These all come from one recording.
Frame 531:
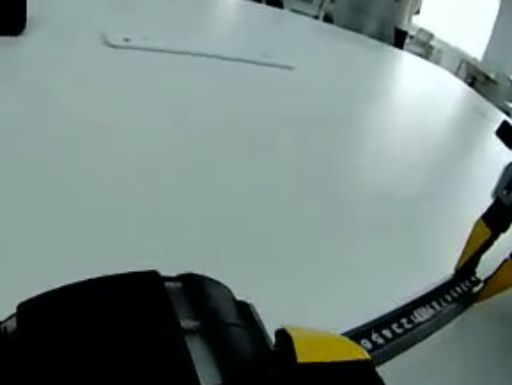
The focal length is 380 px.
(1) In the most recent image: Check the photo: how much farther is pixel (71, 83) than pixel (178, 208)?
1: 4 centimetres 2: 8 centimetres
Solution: 2
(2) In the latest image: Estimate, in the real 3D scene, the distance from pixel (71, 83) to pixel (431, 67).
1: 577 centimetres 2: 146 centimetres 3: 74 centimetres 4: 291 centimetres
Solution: 2
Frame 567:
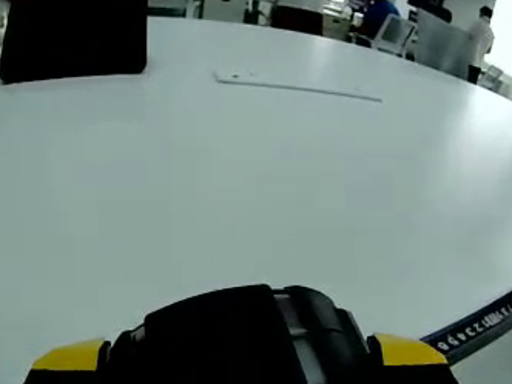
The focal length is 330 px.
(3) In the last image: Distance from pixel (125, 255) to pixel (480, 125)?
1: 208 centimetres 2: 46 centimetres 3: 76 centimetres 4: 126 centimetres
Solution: 3
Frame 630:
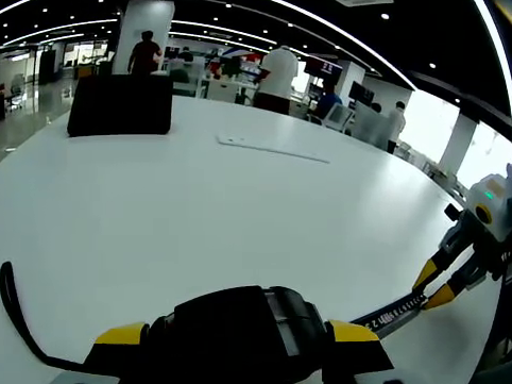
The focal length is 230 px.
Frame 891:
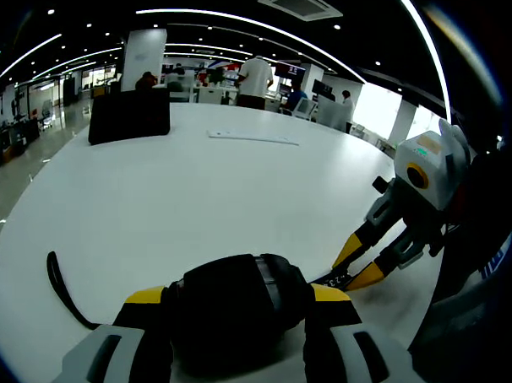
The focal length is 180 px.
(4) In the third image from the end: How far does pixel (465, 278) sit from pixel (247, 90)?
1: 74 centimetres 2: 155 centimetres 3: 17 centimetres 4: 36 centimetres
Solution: 4
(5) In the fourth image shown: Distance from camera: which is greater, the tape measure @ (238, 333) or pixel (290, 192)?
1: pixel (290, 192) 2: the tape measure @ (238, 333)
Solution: 1
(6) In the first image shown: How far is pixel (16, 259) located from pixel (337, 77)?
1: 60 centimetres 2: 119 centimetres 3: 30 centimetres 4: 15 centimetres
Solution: 1
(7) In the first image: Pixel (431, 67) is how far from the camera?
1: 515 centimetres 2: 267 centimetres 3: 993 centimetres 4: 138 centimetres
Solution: 4
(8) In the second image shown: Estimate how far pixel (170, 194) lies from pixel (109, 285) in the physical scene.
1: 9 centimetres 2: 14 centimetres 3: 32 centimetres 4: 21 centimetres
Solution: 1
